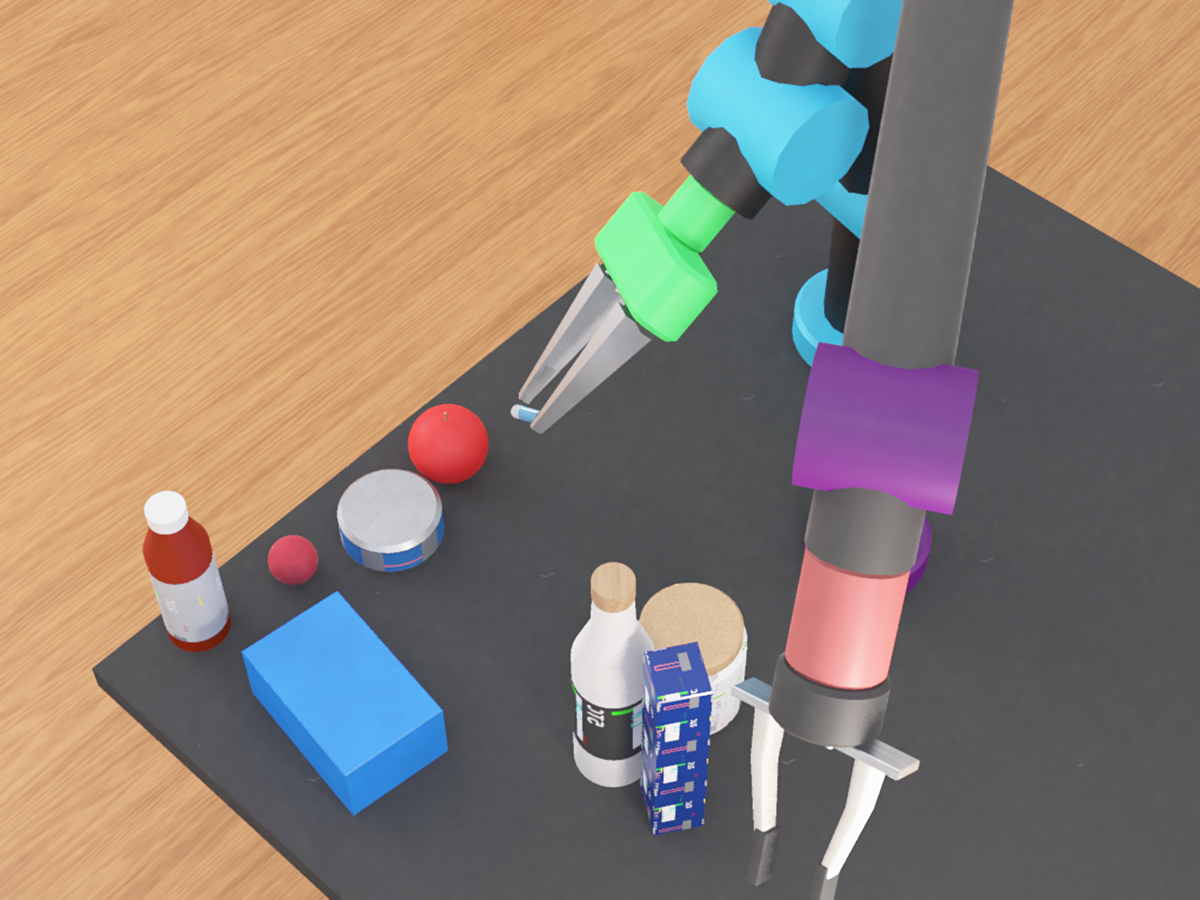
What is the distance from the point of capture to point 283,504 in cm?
251.0

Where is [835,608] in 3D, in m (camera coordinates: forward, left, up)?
(1.054, -0.122, -0.082)

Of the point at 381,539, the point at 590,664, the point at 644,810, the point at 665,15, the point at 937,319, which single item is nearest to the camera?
the point at 937,319

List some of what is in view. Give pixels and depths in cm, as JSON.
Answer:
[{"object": "battery", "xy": [524, 413], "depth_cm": 155.6}, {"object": "can", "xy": [390, 520], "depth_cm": 164.0}]

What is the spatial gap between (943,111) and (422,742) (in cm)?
68.0

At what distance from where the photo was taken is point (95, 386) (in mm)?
2629

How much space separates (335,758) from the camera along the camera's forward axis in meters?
1.476

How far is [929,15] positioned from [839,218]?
0.585 metres

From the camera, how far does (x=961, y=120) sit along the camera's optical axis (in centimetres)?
105.6

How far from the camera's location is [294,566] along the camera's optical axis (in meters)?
1.616

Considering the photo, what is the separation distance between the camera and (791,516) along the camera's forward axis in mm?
1684

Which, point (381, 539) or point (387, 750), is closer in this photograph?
point (387, 750)

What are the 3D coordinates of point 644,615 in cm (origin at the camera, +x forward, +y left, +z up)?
(150.6, -3.3, -12.3)

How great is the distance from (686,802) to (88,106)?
1.852 meters

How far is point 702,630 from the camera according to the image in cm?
149.7

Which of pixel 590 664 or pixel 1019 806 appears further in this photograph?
pixel 1019 806

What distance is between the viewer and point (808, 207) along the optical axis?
1906 millimetres

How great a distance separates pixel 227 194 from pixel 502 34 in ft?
1.657
